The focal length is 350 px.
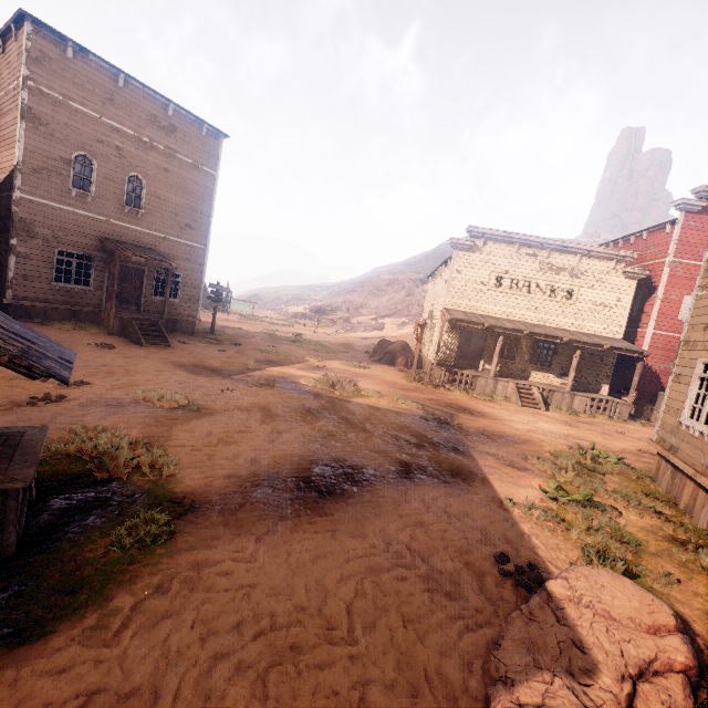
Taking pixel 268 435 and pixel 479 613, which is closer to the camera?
pixel 479 613

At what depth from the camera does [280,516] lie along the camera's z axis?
4.94 meters

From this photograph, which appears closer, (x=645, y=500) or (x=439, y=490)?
(x=439, y=490)

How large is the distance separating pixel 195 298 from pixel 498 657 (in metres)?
20.4

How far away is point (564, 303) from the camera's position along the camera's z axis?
65.6ft

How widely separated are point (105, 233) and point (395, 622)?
1867 centimetres

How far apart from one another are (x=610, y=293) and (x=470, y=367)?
851 centimetres

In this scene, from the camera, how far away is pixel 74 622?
2.95 meters

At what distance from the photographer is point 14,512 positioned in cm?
338

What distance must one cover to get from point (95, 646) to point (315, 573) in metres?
2.00

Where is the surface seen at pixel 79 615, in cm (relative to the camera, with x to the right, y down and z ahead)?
(-233, 222, 300)

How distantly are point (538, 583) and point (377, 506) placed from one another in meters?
2.33

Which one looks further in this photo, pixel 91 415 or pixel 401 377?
pixel 401 377

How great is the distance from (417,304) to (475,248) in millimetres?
32058

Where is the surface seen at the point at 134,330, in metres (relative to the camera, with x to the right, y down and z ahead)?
(-9.30, -1.01, 14.99)

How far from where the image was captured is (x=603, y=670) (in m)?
3.16

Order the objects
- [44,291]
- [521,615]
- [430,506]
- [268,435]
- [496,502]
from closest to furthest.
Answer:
[521,615]
[430,506]
[496,502]
[268,435]
[44,291]

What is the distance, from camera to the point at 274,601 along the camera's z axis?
11.5 feet

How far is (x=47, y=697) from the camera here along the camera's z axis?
2.41 meters

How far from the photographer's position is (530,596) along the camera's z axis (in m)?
4.22

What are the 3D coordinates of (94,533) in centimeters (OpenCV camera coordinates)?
(-290, 201, 396)

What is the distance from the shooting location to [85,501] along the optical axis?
4.50 m

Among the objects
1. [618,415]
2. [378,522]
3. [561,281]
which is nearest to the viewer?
[378,522]
